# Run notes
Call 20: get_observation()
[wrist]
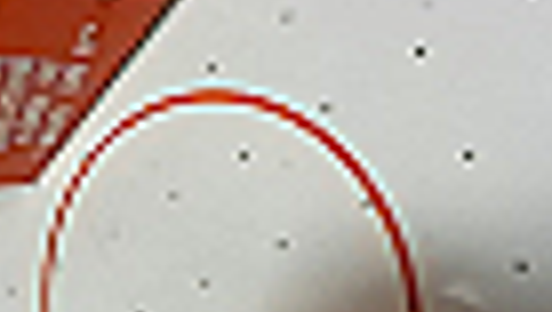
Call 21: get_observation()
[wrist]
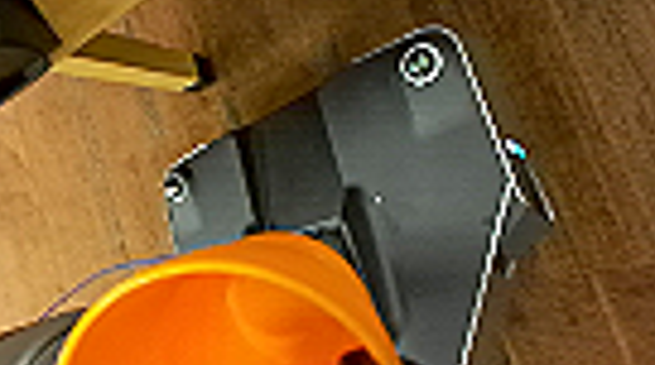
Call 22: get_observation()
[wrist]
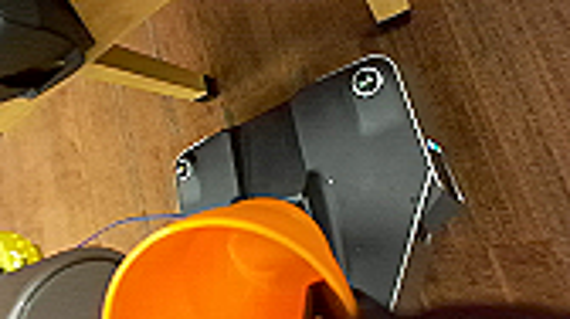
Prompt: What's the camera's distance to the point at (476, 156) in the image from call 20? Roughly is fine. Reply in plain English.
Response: Around 6 inches.

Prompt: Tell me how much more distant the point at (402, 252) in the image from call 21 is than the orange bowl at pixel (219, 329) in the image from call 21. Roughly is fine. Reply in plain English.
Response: About 18 inches further away.

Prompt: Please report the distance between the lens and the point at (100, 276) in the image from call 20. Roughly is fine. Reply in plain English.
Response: Depth: 8 inches.

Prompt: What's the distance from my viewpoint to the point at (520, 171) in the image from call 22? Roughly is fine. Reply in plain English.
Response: Approximately 27 inches.

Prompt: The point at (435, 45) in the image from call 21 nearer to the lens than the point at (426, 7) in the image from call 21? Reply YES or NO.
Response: YES

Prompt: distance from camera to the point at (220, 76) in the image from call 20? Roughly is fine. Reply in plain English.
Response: That's 7 inches.

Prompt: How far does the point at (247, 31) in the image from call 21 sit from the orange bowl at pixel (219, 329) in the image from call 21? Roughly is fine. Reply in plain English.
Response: Somewhere around 40 inches.

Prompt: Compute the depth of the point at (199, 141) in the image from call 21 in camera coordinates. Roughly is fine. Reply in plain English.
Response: I'd say 47 inches.

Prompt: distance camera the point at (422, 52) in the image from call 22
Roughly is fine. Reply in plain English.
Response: Estimated at 31 inches.

